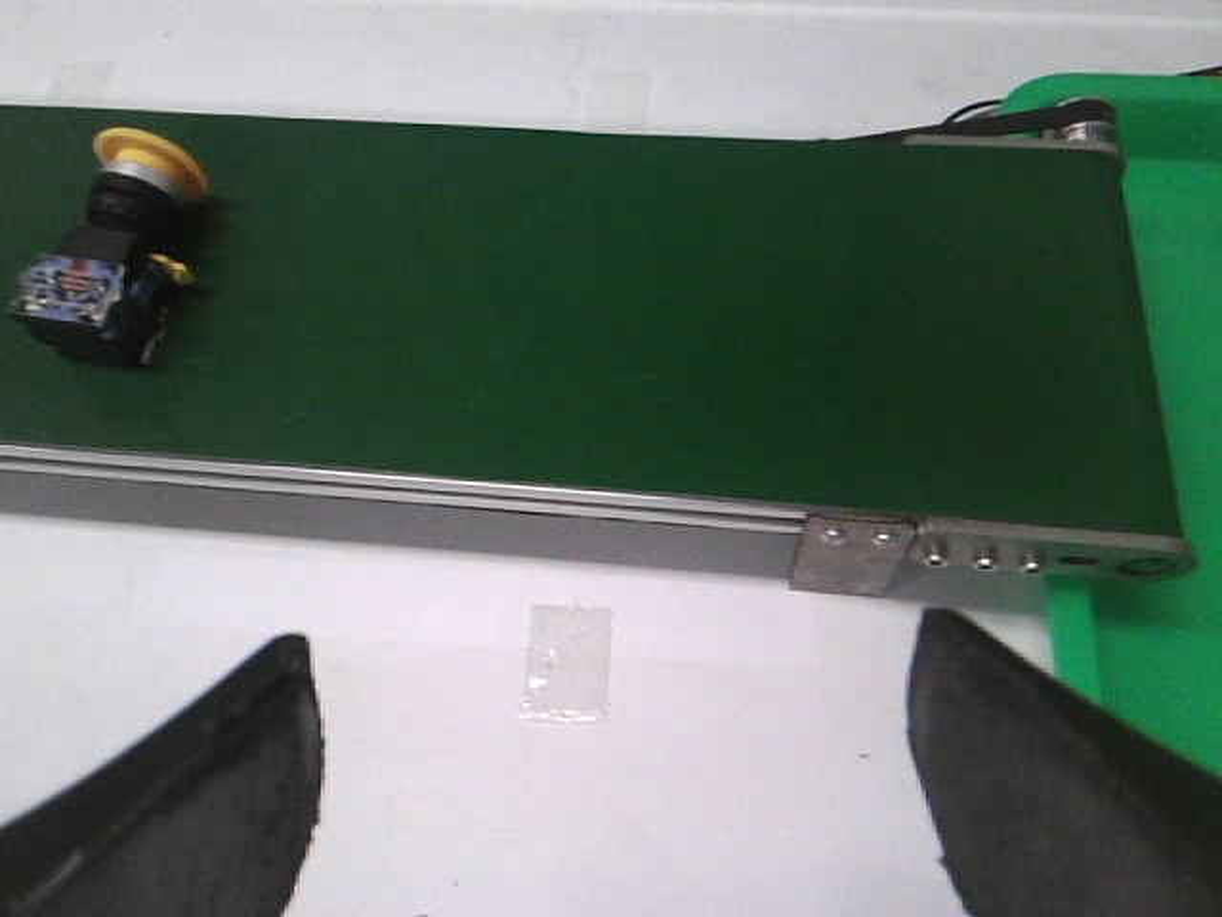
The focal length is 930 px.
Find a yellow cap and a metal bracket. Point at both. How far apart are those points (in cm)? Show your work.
Yellow cap: pixel (128, 144), depth ≈ 32.7 cm
Metal bracket: pixel (850, 554), depth ≈ 30.0 cm
Gap in the image plane ≈ 28.1 cm
Depth gap = 32.7 - 30.0 = 2.7 cm
Straight-line distance = √(gap in the image plane² + depth gap²) = √(28.1² + 2.7²) = 28.2 cm
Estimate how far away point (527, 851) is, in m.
0.308
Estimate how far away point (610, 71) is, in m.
0.454
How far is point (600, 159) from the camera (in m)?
0.343
